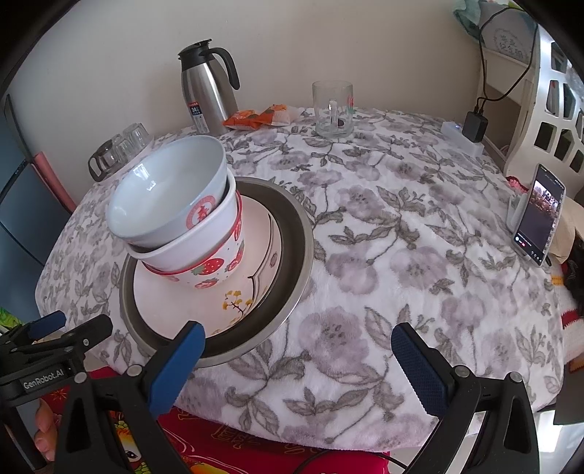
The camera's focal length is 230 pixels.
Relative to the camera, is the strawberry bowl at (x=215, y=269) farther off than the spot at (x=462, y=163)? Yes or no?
no
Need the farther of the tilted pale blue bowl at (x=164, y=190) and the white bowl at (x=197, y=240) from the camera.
the tilted pale blue bowl
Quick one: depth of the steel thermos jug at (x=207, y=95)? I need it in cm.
40.6 cm
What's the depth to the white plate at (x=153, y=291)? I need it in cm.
20.8 cm
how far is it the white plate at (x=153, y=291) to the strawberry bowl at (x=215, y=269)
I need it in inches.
3.7 in
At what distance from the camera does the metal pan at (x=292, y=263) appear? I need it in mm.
199 mm
